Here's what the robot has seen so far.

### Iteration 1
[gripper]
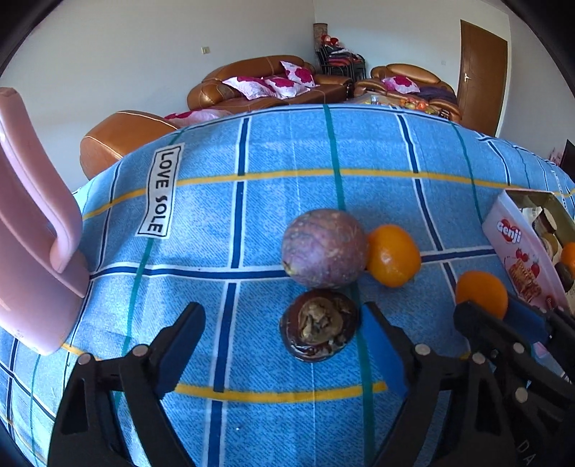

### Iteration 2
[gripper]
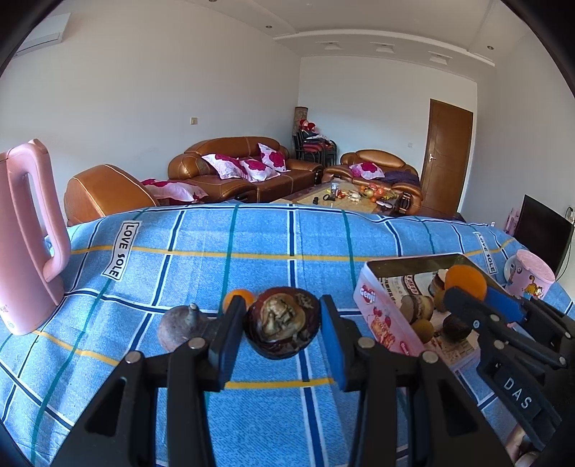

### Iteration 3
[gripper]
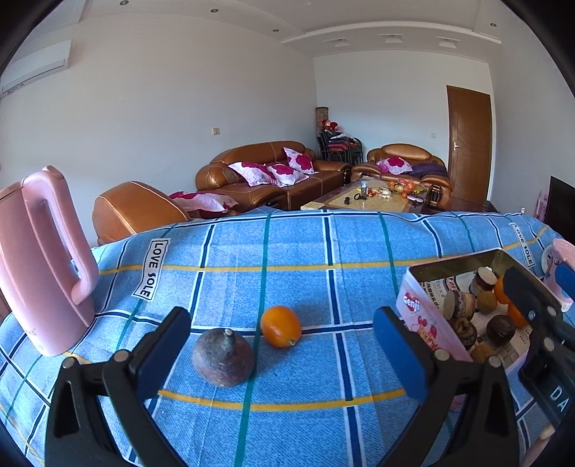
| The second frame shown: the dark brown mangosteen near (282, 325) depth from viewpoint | 9.9 cm. |
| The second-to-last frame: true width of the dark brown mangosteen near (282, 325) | 3.5 cm. |
